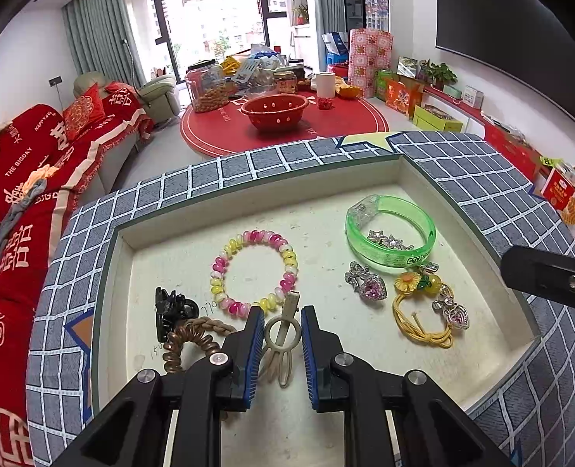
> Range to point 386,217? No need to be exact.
20 centimeters.
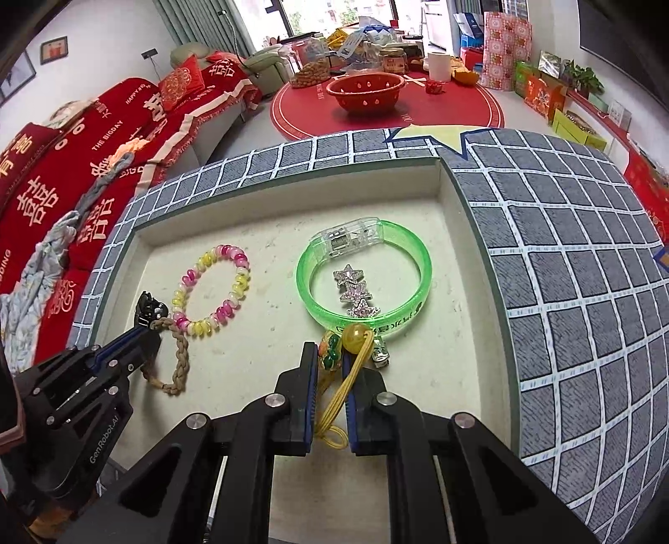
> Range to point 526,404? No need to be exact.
9 centimeters.
